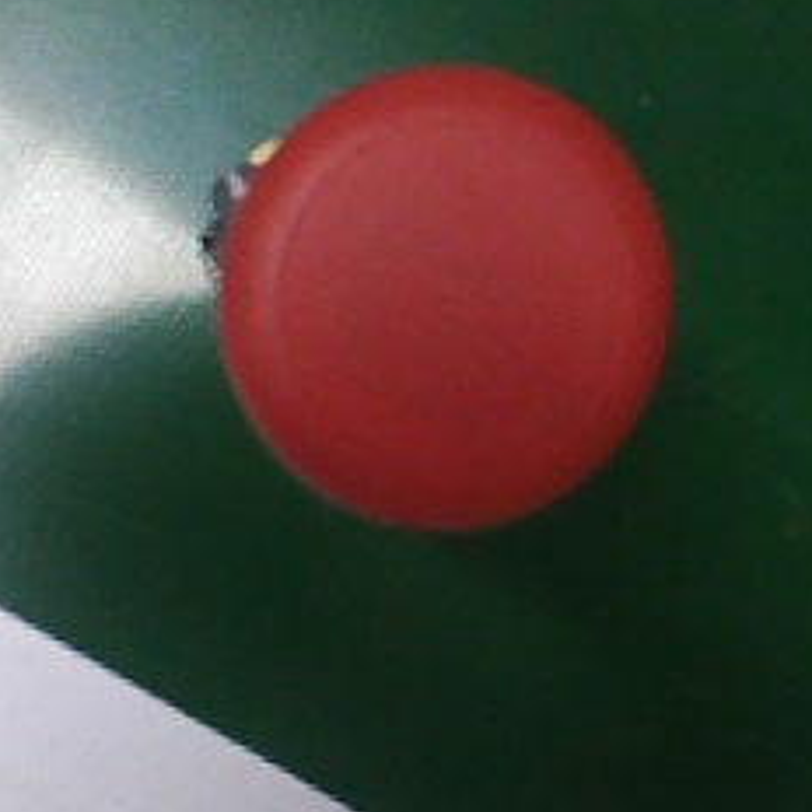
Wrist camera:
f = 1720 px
Would the red button at [449, 257] make it through a 3 in-wide passage?
1) No
2) Yes
2
Give the depth of the red button at [449, 257] relative to the camera.
1) 40.5 in
2) 19.8 in
3) 4.7 in
4) 9.7 in
3
